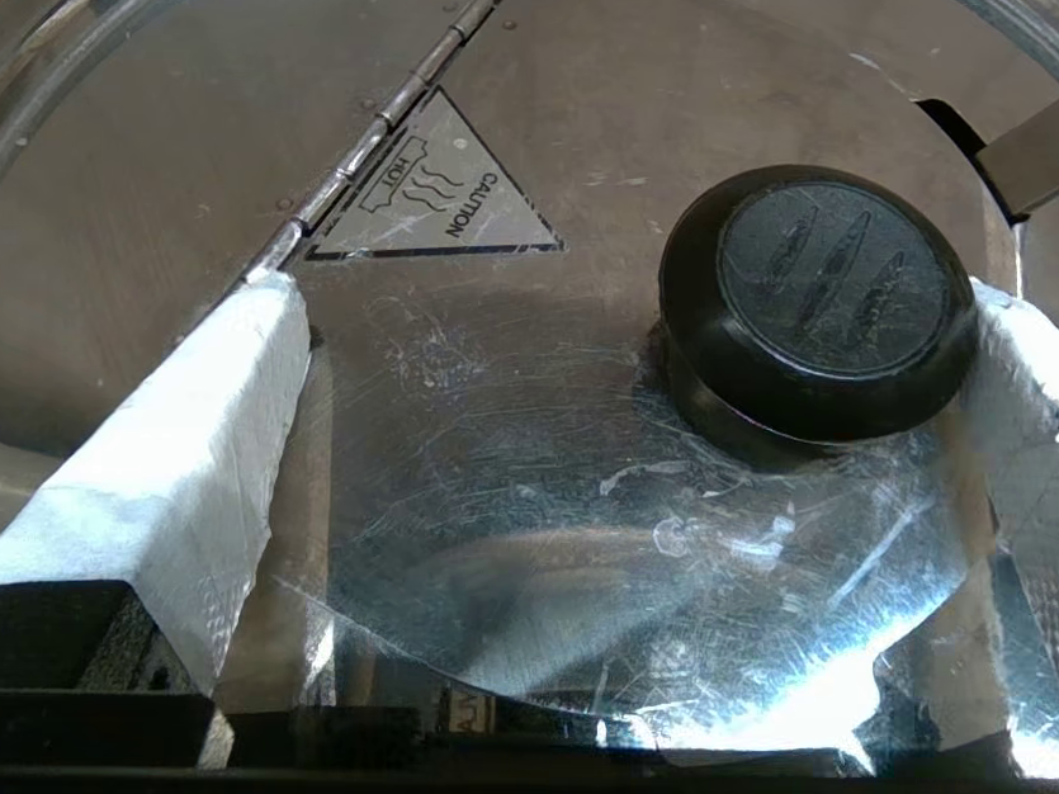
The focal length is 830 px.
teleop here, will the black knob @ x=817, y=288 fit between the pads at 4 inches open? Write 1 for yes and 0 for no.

1

